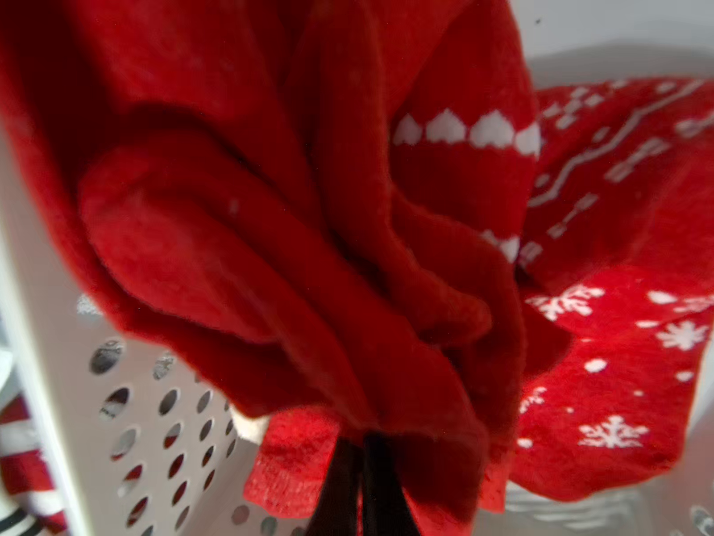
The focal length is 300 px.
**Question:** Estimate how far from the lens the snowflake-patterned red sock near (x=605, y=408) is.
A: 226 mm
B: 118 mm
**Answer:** B

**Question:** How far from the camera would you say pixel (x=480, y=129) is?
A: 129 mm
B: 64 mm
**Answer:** B

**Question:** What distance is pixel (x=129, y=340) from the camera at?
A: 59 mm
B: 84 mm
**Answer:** B

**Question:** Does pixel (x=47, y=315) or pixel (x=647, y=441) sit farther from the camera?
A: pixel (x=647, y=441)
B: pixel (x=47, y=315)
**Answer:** A

